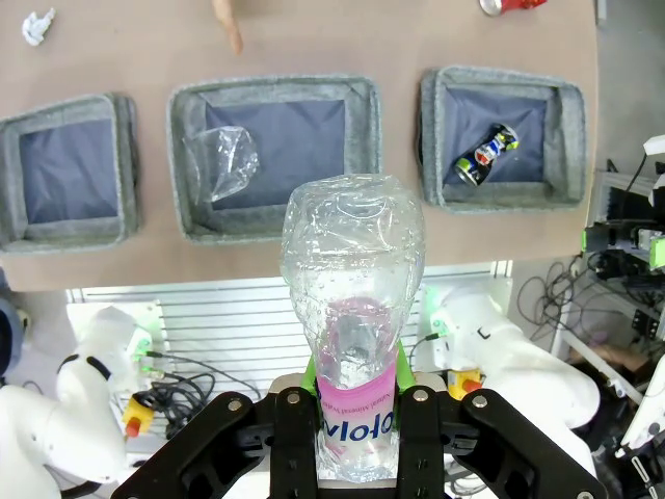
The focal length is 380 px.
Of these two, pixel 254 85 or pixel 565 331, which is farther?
pixel 565 331

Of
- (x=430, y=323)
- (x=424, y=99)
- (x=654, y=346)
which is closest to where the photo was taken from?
(x=424, y=99)

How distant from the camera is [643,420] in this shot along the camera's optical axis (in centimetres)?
120.6

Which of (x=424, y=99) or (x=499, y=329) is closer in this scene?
(x=424, y=99)

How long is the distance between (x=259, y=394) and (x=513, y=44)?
36.60 inches

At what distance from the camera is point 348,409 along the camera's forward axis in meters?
0.11

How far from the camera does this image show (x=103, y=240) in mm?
498

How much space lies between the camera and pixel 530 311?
71.73 inches

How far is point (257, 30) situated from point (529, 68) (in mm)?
469

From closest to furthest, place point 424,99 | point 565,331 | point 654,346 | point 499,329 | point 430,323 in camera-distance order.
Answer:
point 424,99, point 499,329, point 430,323, point 654,346, point 565,331

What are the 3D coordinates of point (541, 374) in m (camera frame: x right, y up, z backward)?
(0.332, -0.195, -0.530)

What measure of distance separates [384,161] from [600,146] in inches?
65.91

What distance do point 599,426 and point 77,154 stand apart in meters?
2.70

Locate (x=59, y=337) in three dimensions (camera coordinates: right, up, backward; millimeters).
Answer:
(-1417, -420, -1517)

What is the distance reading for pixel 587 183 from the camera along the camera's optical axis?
0.55 metres

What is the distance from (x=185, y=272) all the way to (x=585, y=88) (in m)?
0.83

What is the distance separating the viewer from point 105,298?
0.72m

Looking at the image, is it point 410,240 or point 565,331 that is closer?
point 410,240

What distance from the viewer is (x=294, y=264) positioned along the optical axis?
9.9cm

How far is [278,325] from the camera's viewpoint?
0.81 meters

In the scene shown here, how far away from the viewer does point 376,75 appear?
20.99 inches

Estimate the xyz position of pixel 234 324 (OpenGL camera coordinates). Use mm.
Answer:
(-227, -153, -797)
